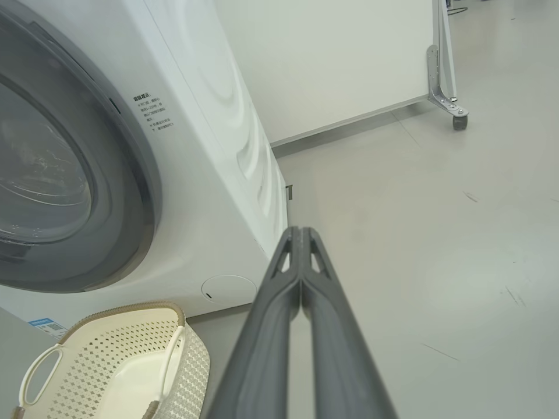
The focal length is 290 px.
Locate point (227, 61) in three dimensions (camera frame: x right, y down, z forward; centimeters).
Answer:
(-11.4, -32.0, 61.4)

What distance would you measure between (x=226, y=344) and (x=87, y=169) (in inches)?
16.50

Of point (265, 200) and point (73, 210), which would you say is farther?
point (265, 200)

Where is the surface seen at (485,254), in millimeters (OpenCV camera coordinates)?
(412, 91, 557)

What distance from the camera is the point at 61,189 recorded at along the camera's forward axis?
45.3 centimetres

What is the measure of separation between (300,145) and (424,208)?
606 millimetres

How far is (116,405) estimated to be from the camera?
22.49 inches

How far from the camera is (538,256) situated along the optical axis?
51.5 centimetres

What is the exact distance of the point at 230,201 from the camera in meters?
0.448

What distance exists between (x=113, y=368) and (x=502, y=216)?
0.912m

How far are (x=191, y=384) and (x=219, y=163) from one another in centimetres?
37.7

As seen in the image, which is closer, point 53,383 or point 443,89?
point 53,383

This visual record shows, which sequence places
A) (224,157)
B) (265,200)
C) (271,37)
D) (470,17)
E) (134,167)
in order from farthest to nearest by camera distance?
(470,17), (271,37), (265,200), (224,157), (134,167)

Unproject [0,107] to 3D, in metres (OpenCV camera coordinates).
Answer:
(-0.360, -0.131, 0.361)

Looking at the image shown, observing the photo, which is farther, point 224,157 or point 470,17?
point 470,17

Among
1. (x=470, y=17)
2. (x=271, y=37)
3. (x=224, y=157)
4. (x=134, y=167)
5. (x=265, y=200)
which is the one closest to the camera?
(x=134, y=167)

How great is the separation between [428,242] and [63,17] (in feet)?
2.303

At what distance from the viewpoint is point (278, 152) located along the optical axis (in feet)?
3.923

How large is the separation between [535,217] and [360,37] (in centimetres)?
69.4

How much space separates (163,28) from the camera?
1.169 feet

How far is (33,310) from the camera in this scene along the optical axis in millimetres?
602

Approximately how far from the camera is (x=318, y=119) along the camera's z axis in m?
1.022

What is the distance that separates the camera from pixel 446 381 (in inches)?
16.73
